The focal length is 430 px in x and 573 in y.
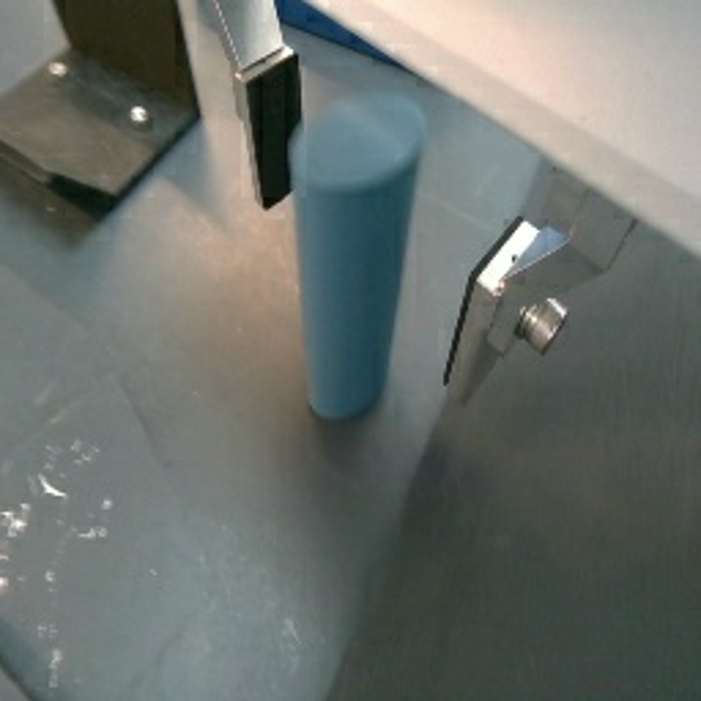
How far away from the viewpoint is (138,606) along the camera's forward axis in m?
0.161

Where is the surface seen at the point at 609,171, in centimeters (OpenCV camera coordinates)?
(4.1, -2.1, 6.5)

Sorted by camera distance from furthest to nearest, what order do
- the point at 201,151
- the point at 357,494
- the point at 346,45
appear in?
1. the point at 346,45
2. the point at 201,151
3. the point at 357,494

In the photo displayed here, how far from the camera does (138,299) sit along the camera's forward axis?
22.2cm

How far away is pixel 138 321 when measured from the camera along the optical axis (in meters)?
0.216

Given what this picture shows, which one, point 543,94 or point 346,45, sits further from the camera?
point 346,45

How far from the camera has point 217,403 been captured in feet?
0.647

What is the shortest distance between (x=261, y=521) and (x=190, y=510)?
30mm

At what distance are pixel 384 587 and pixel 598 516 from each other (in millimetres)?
80

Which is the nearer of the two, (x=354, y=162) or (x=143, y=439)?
(x=354, y=162)

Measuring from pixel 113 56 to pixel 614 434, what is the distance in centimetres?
33.0

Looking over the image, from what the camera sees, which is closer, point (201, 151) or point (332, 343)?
point (332, 343)

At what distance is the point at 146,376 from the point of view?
0.203 meters

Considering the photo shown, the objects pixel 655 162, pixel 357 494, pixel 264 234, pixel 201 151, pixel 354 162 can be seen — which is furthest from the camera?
pixel 201 151

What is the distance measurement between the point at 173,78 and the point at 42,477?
0.635 feet

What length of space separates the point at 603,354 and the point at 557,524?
0.051 m

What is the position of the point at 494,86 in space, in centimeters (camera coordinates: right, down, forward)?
(2.6, -3.4, 7.3)

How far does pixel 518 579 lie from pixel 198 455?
13.2 cm

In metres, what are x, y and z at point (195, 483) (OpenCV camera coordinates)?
(-0.062, 0.043, 0.181)

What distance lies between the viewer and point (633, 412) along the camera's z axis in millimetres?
124

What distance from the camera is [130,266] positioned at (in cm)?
23.1

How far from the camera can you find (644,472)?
0.367 feet

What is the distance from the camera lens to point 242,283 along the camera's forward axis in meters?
0.228
